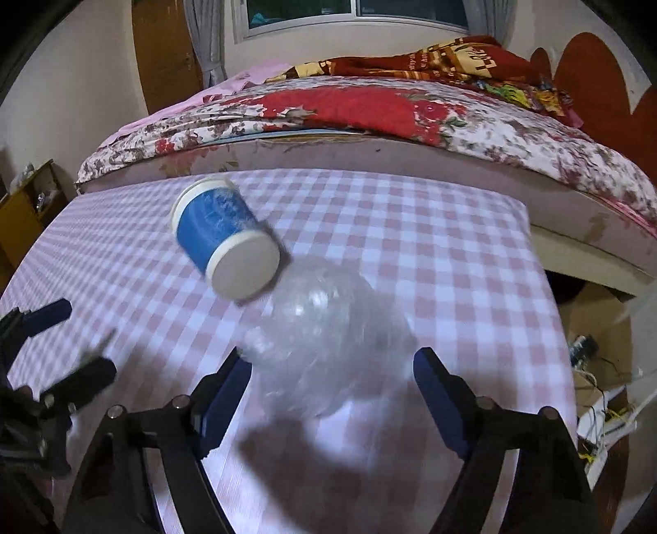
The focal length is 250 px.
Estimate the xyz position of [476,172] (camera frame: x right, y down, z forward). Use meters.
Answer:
(0.209, -0.159, 0.295)

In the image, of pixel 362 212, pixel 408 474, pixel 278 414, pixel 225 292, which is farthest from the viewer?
pixel 362 212

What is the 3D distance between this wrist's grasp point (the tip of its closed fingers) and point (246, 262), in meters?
0.079

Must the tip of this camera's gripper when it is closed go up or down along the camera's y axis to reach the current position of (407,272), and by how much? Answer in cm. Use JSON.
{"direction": "up", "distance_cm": 4.4}

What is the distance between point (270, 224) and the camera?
0.236 m

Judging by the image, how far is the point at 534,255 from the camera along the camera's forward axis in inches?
7.30

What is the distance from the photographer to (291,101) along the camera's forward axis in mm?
333

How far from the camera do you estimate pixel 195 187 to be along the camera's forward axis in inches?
6.64

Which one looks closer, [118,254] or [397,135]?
[118,254]

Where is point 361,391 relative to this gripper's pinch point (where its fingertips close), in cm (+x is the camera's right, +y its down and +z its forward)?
(1.5, 2.3, 0.0)

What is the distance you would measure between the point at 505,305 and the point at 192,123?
0.550 m

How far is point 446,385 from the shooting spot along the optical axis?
7.8cm

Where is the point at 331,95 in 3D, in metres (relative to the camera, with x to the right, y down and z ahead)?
(0.001, -0.307, 0.329)

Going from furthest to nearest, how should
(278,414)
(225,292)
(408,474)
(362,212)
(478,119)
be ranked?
(478,119), (362,212), (225,292), (278,414), (408,474)

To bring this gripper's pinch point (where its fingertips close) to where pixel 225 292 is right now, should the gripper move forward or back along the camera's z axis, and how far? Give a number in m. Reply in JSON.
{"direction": "forward", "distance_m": 0.029}

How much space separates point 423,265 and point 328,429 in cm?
13.5

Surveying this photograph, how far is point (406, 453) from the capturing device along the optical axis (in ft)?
0.342

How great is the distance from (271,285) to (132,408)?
0.482 feet

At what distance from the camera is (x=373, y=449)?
108mm

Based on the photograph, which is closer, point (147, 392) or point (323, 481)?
point (323, 481)

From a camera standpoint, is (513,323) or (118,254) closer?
(513,323)

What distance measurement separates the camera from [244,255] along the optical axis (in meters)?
0.151

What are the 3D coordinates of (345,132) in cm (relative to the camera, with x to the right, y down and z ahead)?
(2.1, -21.9, 31.9)

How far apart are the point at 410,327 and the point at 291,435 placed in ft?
0.316

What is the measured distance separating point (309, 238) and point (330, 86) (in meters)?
0.445

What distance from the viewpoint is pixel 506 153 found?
0.259 m

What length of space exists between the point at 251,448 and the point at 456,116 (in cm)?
43.7
